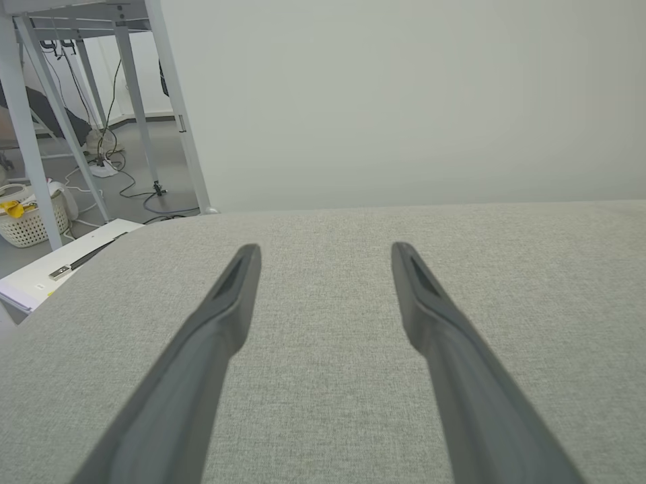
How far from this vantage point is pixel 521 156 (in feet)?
1.834

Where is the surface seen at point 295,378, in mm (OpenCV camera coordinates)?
(-18, 92, 225)

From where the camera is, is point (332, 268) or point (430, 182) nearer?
point (332, 268)

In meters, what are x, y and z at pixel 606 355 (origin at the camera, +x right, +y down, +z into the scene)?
(0.192, 0.077, 0.223)

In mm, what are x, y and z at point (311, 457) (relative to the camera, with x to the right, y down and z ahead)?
(-6, 121, 185)

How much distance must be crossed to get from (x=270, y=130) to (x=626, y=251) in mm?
479

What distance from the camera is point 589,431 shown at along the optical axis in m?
0.182

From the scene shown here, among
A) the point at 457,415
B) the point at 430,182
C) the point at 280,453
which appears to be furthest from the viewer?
the point at 430,182

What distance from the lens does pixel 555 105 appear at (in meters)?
0.513

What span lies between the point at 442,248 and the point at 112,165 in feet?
6.392

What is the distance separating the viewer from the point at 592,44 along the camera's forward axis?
465 millimetres

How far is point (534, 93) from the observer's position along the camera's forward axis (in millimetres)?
502

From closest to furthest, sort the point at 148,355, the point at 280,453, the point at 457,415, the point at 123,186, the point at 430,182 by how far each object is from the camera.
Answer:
the point at 457,415 < the point at 280,453 < the point at 148,355 < the point at 430,182 < the point at 123,186

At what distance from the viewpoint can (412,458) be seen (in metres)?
0.180

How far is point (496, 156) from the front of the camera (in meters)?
0.559

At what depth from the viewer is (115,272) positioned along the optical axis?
35.6 centimetres

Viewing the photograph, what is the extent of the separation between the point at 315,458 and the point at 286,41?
0.493 metres

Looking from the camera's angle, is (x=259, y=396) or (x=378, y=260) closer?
(x=259, y=396)

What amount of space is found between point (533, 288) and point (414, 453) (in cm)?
17.7

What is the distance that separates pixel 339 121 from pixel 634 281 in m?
0.411

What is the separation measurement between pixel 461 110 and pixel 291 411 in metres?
0.501

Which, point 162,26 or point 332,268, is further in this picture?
point 162,26

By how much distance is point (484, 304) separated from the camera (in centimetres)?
26.7
